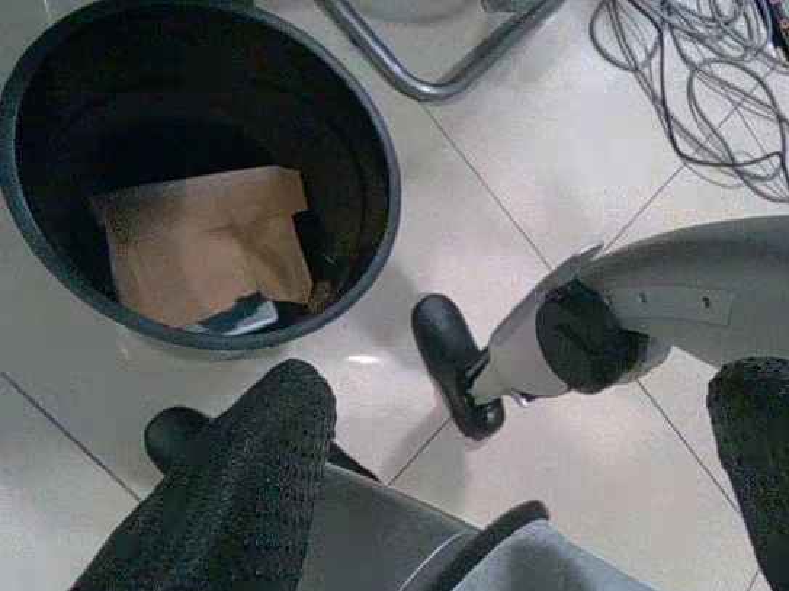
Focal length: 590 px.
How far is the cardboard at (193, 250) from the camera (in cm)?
54.9
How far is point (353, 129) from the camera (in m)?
0.483
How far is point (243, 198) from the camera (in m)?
0.596
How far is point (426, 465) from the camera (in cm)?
70.0
